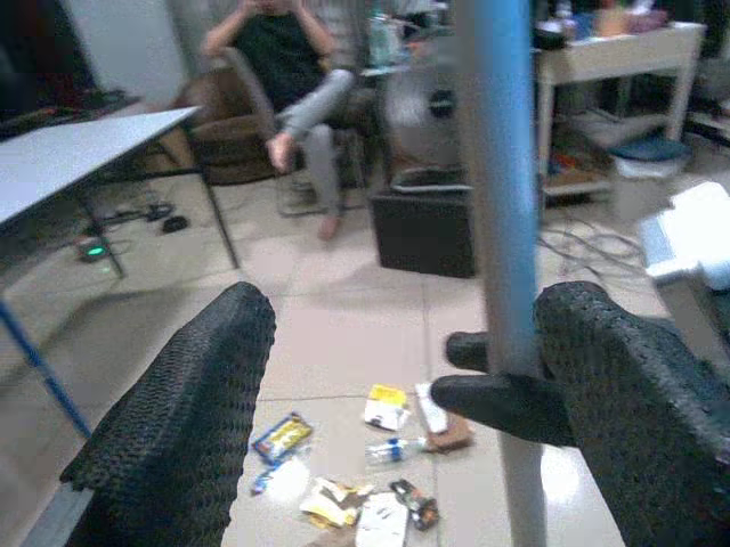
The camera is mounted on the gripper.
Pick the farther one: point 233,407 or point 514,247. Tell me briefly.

Point 514,247, I'd say.

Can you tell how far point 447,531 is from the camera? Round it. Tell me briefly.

Roughly 92 cm.

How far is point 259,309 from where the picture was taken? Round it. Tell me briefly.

Approximately 9 cm.

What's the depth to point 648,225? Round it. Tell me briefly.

16 cm.

